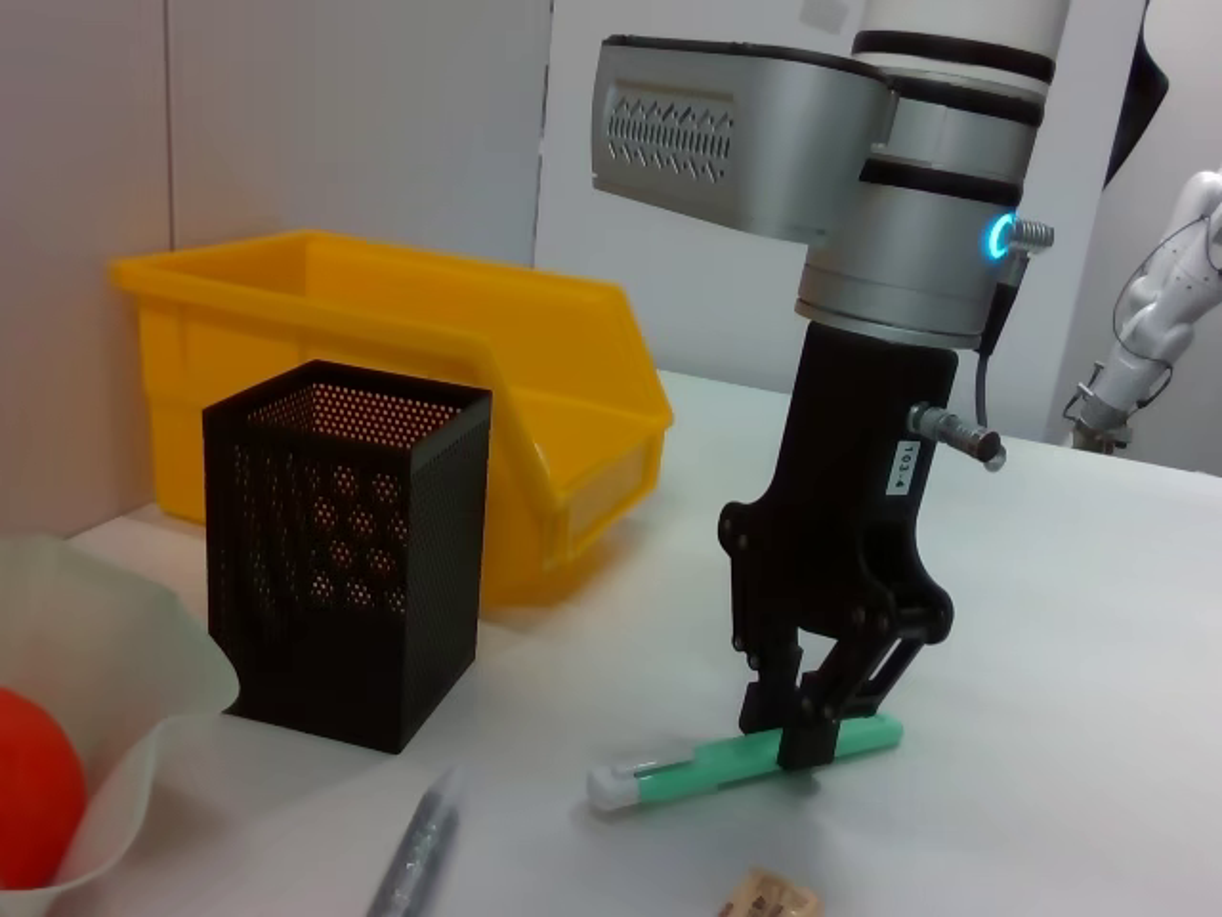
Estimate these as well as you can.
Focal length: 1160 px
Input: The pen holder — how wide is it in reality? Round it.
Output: 0.10 metres
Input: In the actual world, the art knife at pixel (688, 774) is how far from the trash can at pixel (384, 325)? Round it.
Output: 0.21 metres
